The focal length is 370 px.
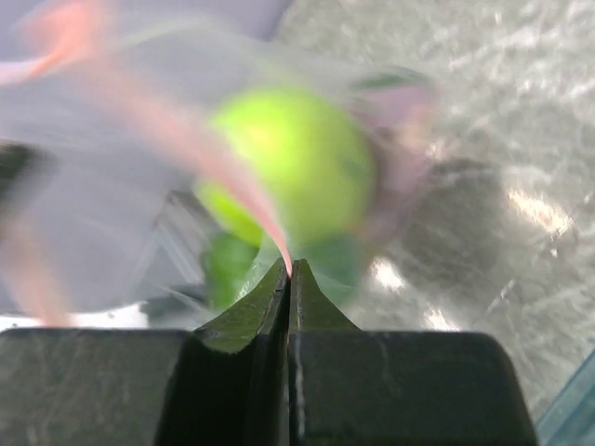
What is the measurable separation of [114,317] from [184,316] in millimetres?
80

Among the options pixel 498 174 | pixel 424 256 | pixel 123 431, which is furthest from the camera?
pixel 424 256

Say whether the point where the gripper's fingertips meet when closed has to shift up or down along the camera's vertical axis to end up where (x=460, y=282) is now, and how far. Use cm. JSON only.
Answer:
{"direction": "down", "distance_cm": 4.6}

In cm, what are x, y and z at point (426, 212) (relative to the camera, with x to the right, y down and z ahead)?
(13.6, -1.0, 40.9)

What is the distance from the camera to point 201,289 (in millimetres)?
465

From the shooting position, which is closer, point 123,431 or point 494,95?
point 123,431

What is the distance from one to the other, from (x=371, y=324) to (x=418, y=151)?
209mm

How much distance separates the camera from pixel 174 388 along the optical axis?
31 mm

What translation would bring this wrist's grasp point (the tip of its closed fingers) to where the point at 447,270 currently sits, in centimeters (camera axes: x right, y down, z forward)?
(15.7, 3.4, 23.7)

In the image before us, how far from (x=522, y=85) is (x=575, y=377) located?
0.278m

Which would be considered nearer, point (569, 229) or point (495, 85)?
point (569, 229)

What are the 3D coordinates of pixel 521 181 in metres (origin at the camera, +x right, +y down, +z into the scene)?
(0.213, -0.039, 0.356)

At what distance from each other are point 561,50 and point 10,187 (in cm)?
45.2

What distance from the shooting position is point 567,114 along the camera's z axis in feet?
1.118

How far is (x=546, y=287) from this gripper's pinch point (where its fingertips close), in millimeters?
294

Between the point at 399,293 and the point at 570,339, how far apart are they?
16.0cm

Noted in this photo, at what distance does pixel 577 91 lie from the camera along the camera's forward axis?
33.8 cm

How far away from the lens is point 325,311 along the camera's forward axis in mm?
89

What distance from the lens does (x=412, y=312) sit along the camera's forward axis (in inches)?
15.81

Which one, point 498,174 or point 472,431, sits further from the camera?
point 498,174

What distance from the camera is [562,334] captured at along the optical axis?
31.9cm

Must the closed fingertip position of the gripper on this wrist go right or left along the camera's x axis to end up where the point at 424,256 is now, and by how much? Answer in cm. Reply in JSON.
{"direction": "right", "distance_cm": 13.8}

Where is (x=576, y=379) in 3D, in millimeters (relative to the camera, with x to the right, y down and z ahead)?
(232, 135, 308)

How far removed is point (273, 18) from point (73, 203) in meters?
0.445

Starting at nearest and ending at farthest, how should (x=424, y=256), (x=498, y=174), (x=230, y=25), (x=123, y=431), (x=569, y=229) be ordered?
(x=123, y=431)
(x=569, y=229)
(x=498, y=174)
(x=424, y=256)
(x=230, y=25)

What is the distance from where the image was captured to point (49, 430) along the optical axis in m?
0.029

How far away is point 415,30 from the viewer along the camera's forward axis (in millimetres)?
449
